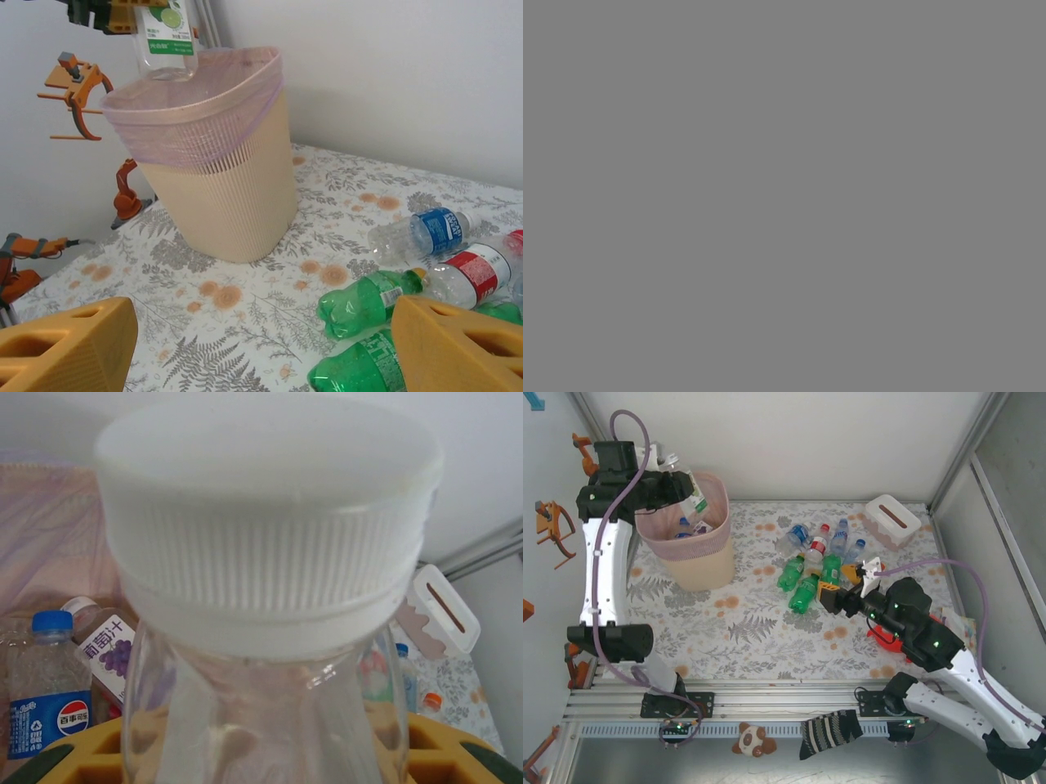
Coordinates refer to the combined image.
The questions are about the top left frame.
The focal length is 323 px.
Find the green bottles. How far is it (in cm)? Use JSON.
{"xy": [364, 302], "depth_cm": 39.2}
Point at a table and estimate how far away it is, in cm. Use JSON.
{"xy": [245, 326], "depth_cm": 46.7}
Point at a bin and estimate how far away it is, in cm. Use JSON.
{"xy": [236, 196], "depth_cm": 47.0}
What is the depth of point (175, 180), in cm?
46.9
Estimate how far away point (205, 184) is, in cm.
45.3
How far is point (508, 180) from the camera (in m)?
0.609
